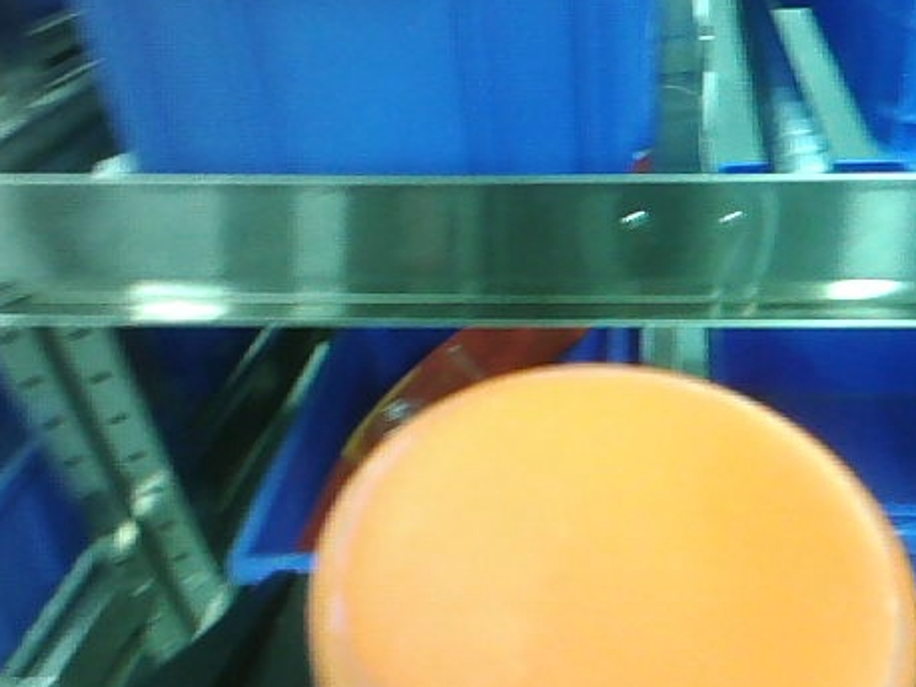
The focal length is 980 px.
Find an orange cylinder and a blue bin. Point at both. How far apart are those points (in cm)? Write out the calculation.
Orange cylinder: pixel (615, 618), depth ~ 7.6 cm
Blue bin: pixel (264, 42), depth ~ 53.0 cm
Offset in the image plane ~ 24.6 cm
Depth offset = 53.0 - 7.6 = 45.4 cm
Straight-line distance = sqrt(offset in the image plane**2 + depth offset**2) = sqrt(24.6**2 + 45.4**2) = 51.6 cm
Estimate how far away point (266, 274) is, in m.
0.58
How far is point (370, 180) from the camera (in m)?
0.54
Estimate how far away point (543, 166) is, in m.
0.56
